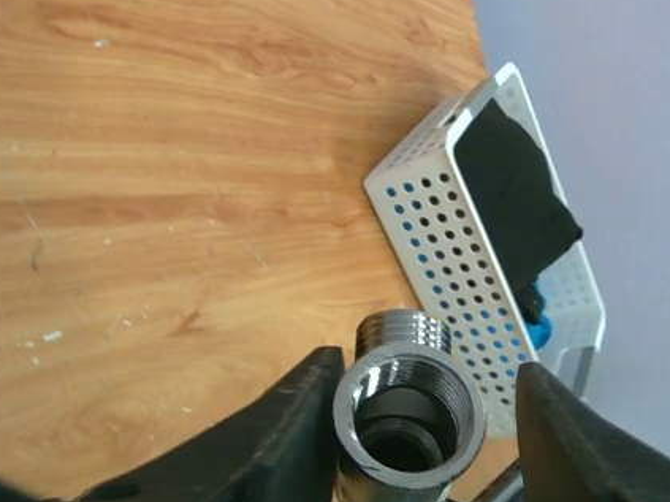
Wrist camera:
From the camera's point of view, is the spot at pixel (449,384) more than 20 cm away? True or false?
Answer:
False.
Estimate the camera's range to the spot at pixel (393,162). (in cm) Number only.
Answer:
52.7
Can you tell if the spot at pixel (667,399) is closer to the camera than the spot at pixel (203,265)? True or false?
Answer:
False.
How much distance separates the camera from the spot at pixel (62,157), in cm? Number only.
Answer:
33.8
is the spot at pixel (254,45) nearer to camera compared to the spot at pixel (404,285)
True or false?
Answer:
True.
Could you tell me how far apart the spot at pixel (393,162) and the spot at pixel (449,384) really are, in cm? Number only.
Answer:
41.0
